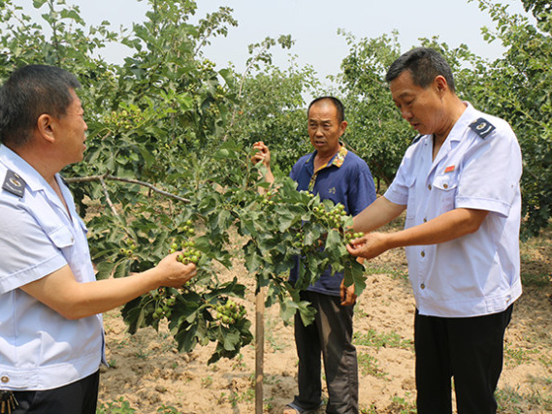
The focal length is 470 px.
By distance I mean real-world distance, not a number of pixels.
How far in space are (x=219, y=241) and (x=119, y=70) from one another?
1.17m

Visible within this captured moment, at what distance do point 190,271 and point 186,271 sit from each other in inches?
0.8

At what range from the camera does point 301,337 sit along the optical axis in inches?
126

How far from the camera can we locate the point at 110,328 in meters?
4.84

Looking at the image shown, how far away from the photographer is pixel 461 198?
1934mm

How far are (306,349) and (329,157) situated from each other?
130 cm

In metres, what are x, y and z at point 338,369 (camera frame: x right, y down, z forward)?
(0.39, 1.03, 2.99)

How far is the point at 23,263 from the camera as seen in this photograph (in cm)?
133

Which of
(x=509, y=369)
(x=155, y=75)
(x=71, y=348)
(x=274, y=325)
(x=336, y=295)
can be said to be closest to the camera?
(x=71, y=348)

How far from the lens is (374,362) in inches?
164

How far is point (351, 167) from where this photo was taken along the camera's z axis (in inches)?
118

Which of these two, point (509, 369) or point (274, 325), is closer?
point (509, 369)

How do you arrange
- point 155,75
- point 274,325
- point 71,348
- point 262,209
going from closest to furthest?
point 71,348, point 262,209, point 155,75, point 274,325

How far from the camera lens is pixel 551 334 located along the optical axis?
15.7ft

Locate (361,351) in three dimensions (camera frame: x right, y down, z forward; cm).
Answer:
(79, 134, 439)

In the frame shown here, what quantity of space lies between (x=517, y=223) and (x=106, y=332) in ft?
13.3

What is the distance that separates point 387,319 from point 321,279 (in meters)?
2.62

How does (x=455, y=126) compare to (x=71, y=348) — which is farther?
(x=455, y=126)

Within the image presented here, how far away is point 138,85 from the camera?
8.19 feet

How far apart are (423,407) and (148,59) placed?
225 centimetres

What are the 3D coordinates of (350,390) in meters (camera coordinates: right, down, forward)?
(0.48, 1.17, 3.02)

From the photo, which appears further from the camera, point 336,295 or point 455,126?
point 336,295

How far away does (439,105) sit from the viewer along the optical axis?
209 cm
